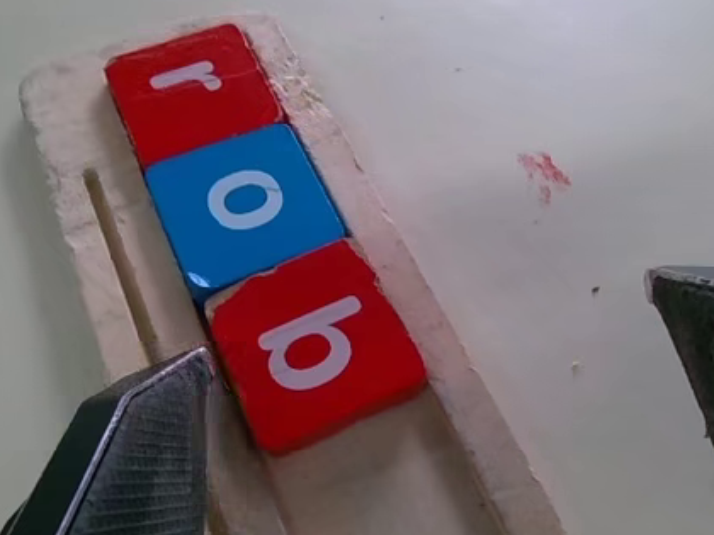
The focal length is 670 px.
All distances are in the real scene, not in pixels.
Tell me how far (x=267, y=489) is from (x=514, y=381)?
0.162 ft

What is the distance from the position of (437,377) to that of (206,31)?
0.091 meters

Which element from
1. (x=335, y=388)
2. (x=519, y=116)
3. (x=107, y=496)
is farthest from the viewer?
(x=519, y=116)

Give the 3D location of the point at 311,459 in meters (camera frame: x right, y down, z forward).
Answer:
(-0.007, 0.032, 0.110)

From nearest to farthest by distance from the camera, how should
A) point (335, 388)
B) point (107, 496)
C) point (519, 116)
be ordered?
point (107, 496)
point (335, 388)
point (519, 116)

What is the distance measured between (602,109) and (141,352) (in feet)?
0.373

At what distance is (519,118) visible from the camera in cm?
15.5

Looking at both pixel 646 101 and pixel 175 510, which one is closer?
pixel 175 510

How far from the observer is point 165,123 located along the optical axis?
0.443 ft

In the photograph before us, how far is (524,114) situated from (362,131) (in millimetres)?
37

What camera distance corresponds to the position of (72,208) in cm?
12.7

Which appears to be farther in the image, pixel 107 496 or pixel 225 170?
pixel 225 170

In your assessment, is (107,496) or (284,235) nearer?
(107,496)

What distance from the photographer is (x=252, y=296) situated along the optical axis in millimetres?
117

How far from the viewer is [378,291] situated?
11.9cm

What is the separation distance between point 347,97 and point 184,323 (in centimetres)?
6.7

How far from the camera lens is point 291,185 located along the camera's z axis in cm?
13.1

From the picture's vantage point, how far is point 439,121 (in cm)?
15.4

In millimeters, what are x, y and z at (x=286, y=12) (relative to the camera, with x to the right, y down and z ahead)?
(-17, -61, 166)

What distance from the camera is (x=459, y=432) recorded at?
0.112m

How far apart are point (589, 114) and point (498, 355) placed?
6.4 cm

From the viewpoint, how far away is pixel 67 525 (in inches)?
2.38

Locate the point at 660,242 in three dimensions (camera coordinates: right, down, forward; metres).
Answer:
(0.062, -0.005, 0.139)
